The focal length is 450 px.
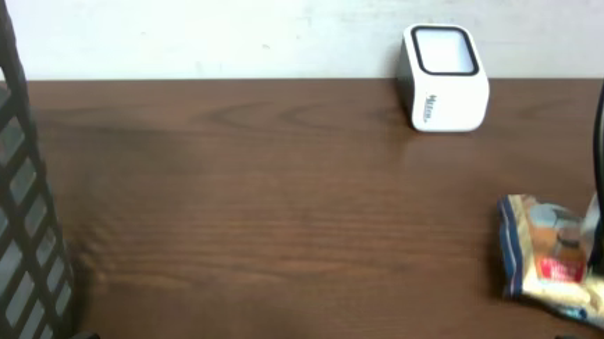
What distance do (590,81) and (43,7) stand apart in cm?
73.0

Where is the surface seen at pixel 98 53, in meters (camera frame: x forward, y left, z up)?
(0.568, 0.247, 0.140)

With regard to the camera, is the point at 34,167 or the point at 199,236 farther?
the point at 199,236

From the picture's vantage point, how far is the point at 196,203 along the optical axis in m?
0.413

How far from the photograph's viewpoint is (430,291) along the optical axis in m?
0.347

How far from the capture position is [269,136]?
0.502 m

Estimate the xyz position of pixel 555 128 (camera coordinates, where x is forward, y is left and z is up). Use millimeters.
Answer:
(543, -312, 50)

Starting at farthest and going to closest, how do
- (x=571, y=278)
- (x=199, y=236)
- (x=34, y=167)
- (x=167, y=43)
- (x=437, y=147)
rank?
(x=167, y=43)
(x=437, y=147)
(x=199, y=236)
(x=571, y=278)
(x=34, y=167)

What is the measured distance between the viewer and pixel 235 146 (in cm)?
48.5

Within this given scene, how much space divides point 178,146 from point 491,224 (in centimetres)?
32.1

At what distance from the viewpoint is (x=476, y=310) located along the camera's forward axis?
33.3cm

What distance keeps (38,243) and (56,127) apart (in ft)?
0.959

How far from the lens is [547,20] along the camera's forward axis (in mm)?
590

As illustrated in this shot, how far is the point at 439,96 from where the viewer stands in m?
0.490

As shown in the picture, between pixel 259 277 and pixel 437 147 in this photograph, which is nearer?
pixel 259 277

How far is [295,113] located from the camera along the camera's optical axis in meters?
0.544

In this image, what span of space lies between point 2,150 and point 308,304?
215 mm
